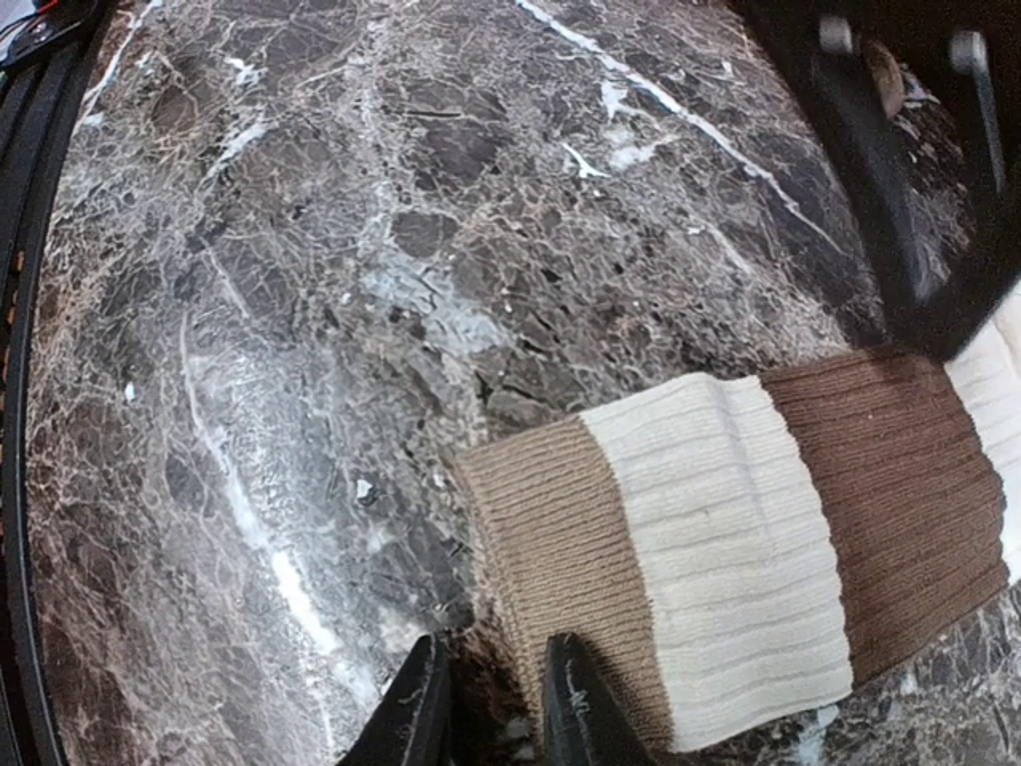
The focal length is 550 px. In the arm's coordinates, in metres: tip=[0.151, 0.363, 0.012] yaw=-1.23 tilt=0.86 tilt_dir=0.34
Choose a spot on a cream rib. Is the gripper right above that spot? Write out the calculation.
Cream rib: pixel (728, 527)
Where the gripper would land: (497, 659)
Offset right in the image ≈ 0.047 m
Offset up in the image ≈ 0.024 m
Image right, in the arm's axes = (cos(yaw), sin(yaw)) = (cos(-1.23), sin(-1.23)) = (0.334, -0.942)
Image up, in the arm's axes = (-sin(yaw), cos(yaw)) = (0.942, 0.334)
Move = offset right × image right + offset up × image up = 0.047 × (0.334, -0.942) + 0.024 × (0.942, 0.334) = (0.038, -0.036) m
Target = tip + move = (0.151, 0.363) + (0.038, -0.036) = (0.189, 0.327) m
Distance to move = √(0.038² + (-0.036)²) = 0.052 m
Lined up (within 0.02 m)? 0.052 ≥ 0.02, so no
